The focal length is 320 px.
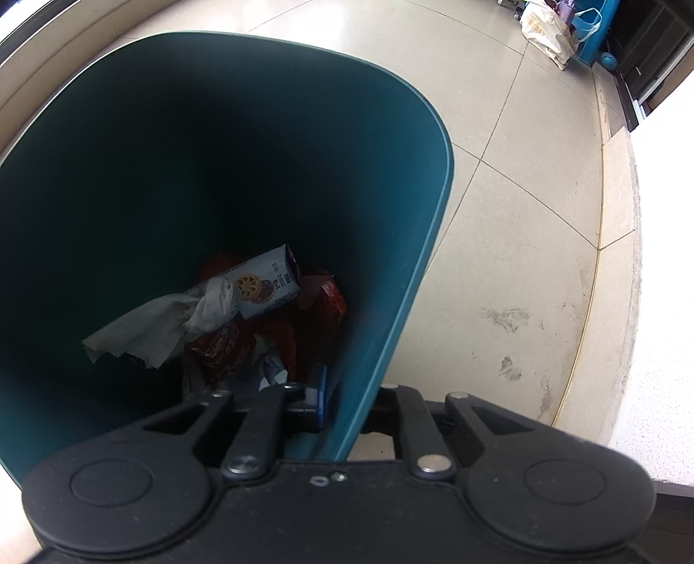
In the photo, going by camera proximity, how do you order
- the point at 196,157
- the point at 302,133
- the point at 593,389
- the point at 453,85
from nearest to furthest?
1. the point at 302,133
2. the point at 196,157
3. the point at 593,389
4. the point at 453,85

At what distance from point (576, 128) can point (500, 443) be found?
0.872 metres

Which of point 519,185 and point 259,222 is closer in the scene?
point 259,222

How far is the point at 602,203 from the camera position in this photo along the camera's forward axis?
0.498 metres

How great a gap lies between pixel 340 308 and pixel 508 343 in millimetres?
246

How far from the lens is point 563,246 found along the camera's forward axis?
0.450m

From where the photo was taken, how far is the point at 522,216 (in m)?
0.455

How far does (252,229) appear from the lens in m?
0.289

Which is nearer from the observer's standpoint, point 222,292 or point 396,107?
point 396,107

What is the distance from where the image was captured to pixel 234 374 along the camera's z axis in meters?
0.267

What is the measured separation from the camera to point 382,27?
1.933 feet

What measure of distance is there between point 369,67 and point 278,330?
0.251 meters

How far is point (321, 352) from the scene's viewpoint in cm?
31.3

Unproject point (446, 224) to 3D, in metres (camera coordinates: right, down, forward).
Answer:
(0.140, -0.103, 0.431)

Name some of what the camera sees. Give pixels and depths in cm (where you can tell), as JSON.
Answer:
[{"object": "teal trash bin", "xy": [390, 303]}, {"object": "biscuit box", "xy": [260, 286], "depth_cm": 28.3}, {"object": "raised threshold", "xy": [615, 260], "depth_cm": 39.5}]

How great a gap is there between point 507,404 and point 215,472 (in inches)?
16.09

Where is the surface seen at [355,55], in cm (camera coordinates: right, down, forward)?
(2.0, -50.6, 53.3)

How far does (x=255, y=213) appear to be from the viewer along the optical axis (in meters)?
0.266
